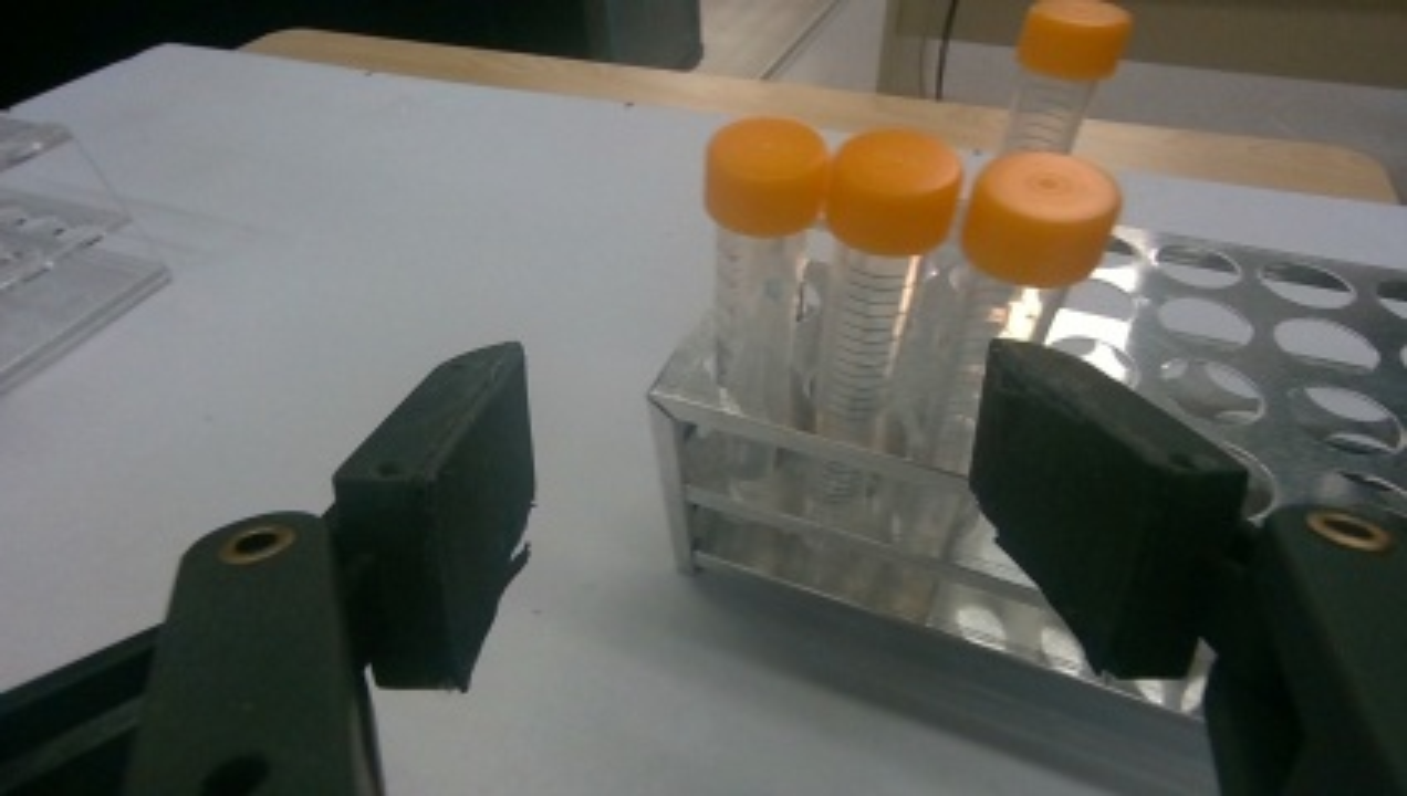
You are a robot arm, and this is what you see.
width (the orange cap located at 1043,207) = 0.8 inches
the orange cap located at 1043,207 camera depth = 4.1 inches
